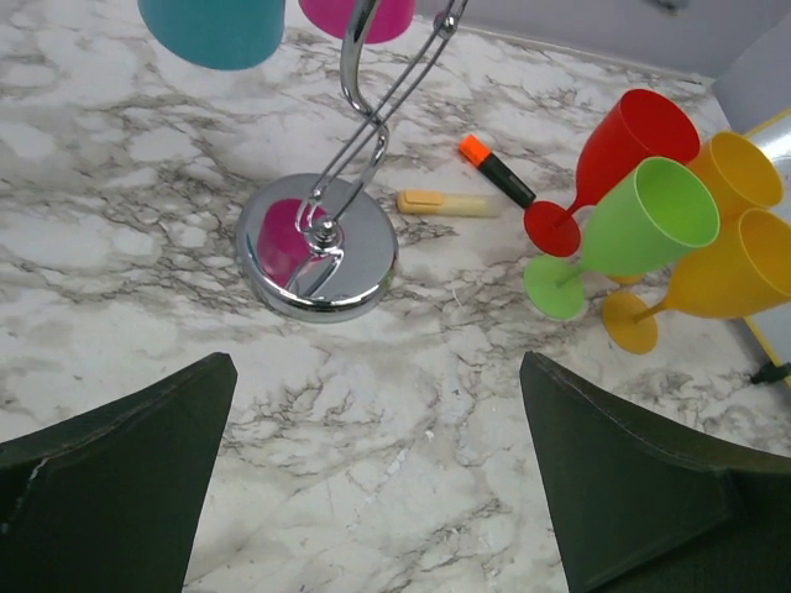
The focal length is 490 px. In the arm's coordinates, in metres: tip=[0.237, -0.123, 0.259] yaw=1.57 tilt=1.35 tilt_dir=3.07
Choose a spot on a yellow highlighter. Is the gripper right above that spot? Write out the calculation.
Yellow highlighter: at (413, 200)
Going straight down, the gripper lands at: (282, 470)
Gap right in the picture ≈ 0.099 m
Gap up in the picture ≈ 0.259 m
Picture right, in the arm's axes = (cos(yaw), sin(yaw)) = (cos(1.57), sin(1.57)) = (0.001, 1.000)
Picture up, in the arm's axes = (-sin(yaw), cos(yaw)) = (-1.000, 0.001)
Move = gap right × picture right + gap up × picture up = 0.099 × (0.001, 1.000) + 0.259 × (-1.000, 0.001) = (-0.259, 0.099) m
New position = tip + move = (0.237, -0.123) + (-0.259, 0.099) = (-0.022, -0.024) m
Length of the move = √((-0.259)² + 0.099²) = 0.277 m
Lined up (within 0.02 m)? 0.277 ≥ 0.02, so no
